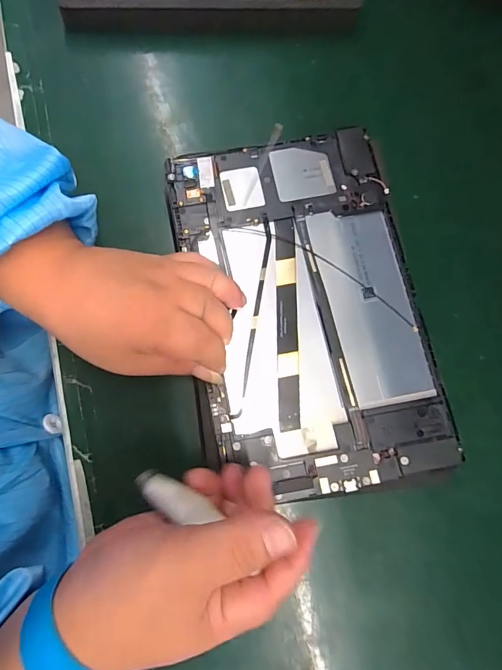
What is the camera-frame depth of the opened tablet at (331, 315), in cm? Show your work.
Edges: (279, 142), (339, 497)
Real span across the view ~ 24.2 cm
Apparent span = sqrt((339 - 279)**2 + (497 - 142)**2) = 360 px
Focal length ~ 390 px
Depth = focal length * real span / apparent span = 390 * 24.2 / 360 = 26.2 cm
